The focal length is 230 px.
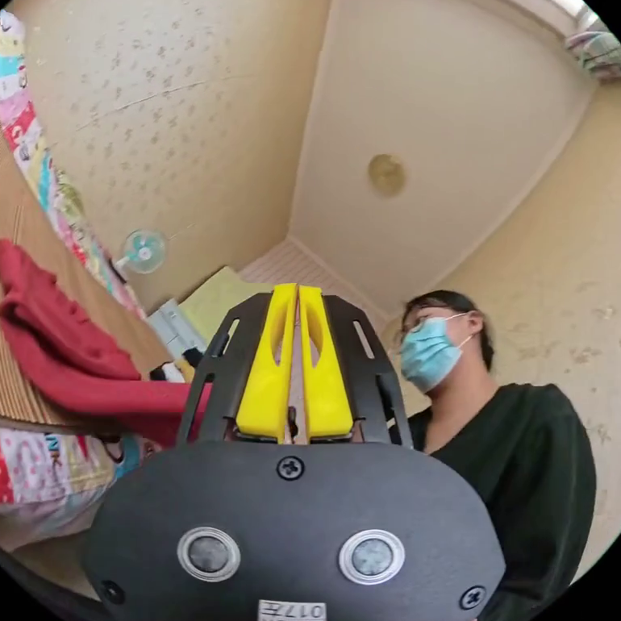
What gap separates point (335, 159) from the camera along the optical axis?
2.48 meters

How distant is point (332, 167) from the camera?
2.59m

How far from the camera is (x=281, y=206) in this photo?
3409 mm

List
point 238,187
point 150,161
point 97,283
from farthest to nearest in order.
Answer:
point 238,187 > point 150,161 > point 97,283

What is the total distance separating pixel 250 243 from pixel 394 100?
9.538 feet

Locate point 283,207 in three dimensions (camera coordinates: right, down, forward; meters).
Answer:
(-0.439, -1.686, 3.477)

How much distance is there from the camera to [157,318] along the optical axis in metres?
2.80

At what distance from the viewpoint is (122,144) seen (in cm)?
112.3

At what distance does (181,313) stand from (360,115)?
134.44 inches

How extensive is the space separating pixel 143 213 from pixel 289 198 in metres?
2.30

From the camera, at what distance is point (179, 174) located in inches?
70.08

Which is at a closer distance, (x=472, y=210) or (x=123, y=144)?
(x=123, y=144)

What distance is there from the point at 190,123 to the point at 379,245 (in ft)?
8.95

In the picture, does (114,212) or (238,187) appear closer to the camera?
(114,212)

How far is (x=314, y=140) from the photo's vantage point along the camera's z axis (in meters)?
2.45

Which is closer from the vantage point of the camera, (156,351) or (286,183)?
(156,351)

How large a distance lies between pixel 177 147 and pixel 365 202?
7.466ft

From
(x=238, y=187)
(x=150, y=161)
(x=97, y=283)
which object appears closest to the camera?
(x=97, y=283)

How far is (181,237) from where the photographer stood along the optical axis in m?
2.40

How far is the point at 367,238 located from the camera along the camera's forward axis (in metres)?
3.09

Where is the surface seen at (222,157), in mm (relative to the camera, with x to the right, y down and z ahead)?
(-954, -1642, 1993)

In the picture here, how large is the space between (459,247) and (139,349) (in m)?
3.16

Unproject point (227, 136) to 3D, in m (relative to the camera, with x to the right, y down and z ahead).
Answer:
(-0.858, -1.800, 1.835)
